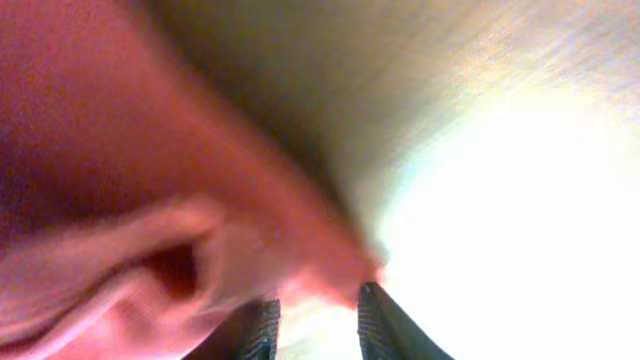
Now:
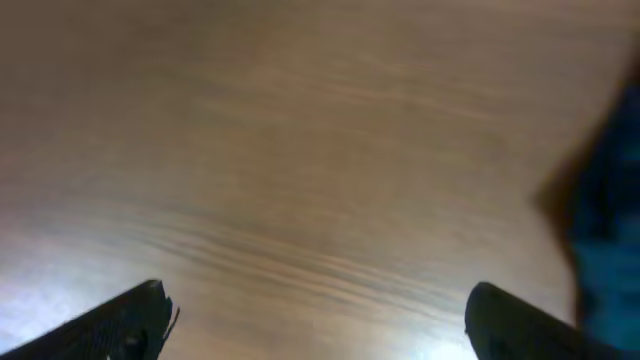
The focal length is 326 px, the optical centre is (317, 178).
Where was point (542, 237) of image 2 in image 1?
out of view
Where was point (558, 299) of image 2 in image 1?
out of view
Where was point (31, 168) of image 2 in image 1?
out of view
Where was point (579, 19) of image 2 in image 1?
out of view
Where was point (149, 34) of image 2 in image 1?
out of view
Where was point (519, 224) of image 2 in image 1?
out of view
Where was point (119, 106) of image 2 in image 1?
out of view
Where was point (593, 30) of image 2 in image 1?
out of view
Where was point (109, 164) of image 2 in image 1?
out of view
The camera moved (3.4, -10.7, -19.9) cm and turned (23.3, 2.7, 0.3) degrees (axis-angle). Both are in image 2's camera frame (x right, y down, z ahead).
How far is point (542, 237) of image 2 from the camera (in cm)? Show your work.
Match in image 1: out of view, so can't triangulate
Estimated depth ≈ 27.0 cm
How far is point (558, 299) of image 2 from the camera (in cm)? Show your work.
Match in image 1: out of view, so can't triangulate
Estimated depth ≈ 26.8 cm
